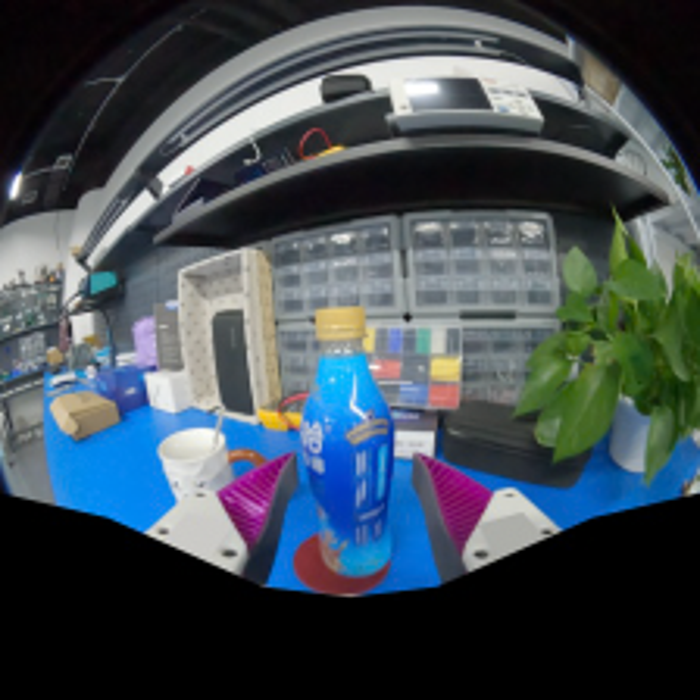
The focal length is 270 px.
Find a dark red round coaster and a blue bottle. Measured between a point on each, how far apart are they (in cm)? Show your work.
Dark red round coaster: at (310, 564), depth ≈ 18.6 cm
Blue bottle: at (345, 423), depth ≈ 14.4 cm
Difference across the image ≈ 15.8 cm
Depth difference = 18.6 - 14.4 = 4.2 cm
Straight-line distance = √(difference across the image² + depth difference²) = √(15.8² + 4.2²) = 16.3 cm
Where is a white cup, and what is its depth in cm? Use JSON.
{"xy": [192, 448], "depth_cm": 26.6}
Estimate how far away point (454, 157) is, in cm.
29.7
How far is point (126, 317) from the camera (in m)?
1.174
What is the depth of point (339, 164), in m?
0.331
